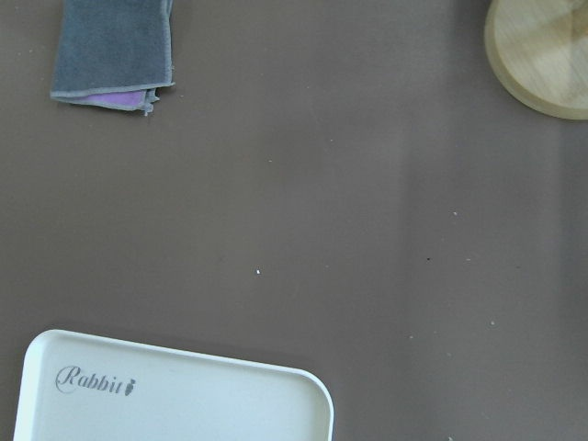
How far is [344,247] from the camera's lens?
14.74 inches

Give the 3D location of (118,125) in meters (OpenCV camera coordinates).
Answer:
(-0.180, -0.096, 0.434)

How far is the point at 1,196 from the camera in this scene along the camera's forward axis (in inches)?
18.01

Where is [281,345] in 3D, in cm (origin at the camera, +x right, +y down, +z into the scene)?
(-1.2, 11.3, 37.9)

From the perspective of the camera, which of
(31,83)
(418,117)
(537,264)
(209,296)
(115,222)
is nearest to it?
(537,264)

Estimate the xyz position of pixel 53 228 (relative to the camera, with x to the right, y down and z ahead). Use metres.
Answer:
(-0.250, 0.010, 0.440)

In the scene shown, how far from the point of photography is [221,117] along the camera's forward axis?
41.0 cm

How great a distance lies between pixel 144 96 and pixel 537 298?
0.397 metres

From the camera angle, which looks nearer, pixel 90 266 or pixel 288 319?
pixel 288 319

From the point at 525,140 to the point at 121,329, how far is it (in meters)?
0.403

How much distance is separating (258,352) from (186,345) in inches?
2.76

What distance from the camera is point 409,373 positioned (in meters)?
0.354

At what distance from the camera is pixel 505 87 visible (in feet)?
1.167

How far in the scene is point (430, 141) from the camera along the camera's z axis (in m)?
0.366

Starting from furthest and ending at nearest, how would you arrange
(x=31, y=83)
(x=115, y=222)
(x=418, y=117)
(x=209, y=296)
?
(x=31, y=83) > (x=115, y=222) > (x=209, y=296) > (x=418, y=117)

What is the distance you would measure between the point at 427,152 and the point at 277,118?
0.459 feet

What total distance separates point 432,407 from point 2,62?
56.5 cm

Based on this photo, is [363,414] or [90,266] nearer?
[363,414]

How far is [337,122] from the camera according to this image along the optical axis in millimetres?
385

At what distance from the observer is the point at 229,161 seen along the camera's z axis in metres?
0.405

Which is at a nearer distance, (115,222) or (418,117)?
(418,117)

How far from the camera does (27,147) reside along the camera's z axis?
17.94 inches

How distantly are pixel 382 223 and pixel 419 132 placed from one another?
8.5 centimetres
